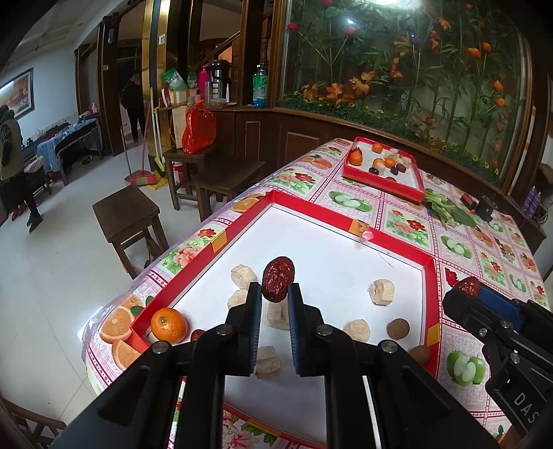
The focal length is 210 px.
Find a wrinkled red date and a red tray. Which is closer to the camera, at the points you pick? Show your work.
Wrinkled red date: pixel (279, 273), depth ≈ 11.4 cm
Red tray: pixel (410, 187), depth ≈ 33.2 cm
Comparison: 11.4 < 33.2
Answer: wrinkled red date
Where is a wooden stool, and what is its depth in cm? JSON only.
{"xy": [125, 214], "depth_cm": 63.2}
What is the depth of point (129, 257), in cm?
98.6
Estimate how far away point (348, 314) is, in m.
0.173
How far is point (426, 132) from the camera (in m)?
0.842
